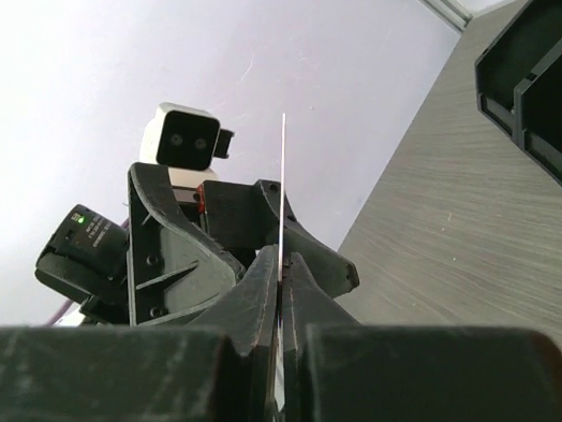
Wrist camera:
**Question:** Please tell me the depth of pixel (34, 98) as seen from the camera.
**Answer:** around 0.660 meters

**Question:** Pixel (389, 51) is how far from the camera?
**Answer:** around 0.776 meters

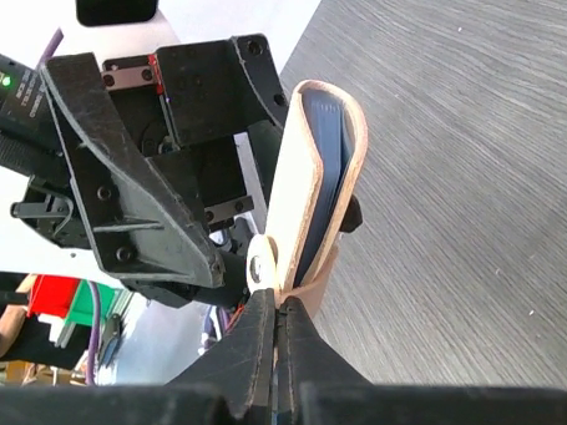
**Question:** Please tell me the depth of pixel (394, 190) as seen from the camera.
**Answer:** around 0.399 meters

**Question:** Pixel (138, 228) is how far from the camera?
**Answer:** around 0.208 meters

